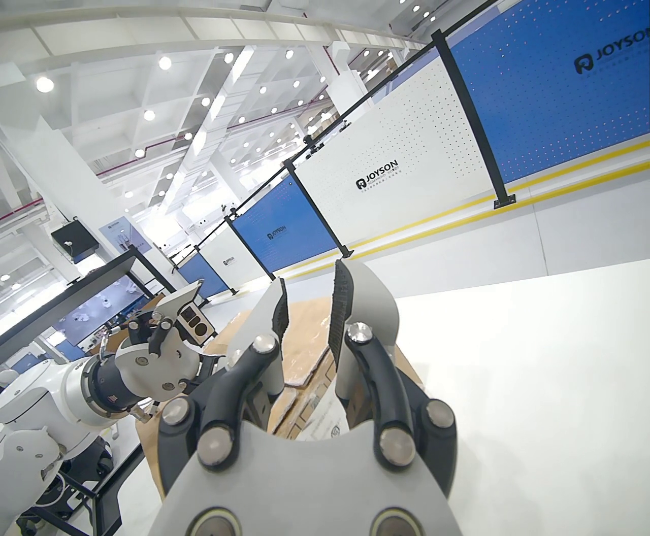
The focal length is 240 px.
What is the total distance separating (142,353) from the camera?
0.766 ft

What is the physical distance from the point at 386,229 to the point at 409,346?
206.8cm

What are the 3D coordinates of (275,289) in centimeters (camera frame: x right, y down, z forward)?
(-2.0, 1.0, 11.5)

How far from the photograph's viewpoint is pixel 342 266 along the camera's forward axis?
11.0cm

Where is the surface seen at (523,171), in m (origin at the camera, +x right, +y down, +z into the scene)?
(1.371, -0.663, 1.567)

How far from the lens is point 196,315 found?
0.338 meters

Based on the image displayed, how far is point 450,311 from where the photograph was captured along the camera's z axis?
1.299 feet

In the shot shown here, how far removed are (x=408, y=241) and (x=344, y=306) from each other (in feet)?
6.995

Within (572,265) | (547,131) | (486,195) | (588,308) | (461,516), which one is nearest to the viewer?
(461,516)

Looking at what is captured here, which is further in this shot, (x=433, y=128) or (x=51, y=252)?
(x=51, y=252)

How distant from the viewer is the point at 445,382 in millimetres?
311

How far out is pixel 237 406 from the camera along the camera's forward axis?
67 mm

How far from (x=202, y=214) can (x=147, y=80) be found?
2655mm

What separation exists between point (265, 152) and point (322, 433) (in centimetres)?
677.5

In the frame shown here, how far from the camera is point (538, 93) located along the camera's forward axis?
1.293 meters

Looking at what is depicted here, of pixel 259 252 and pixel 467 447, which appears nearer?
pixel 467 447

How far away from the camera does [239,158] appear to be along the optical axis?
587.7 cm

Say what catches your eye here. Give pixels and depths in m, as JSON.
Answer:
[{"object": "box", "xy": [307, 325], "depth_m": 0.281}]
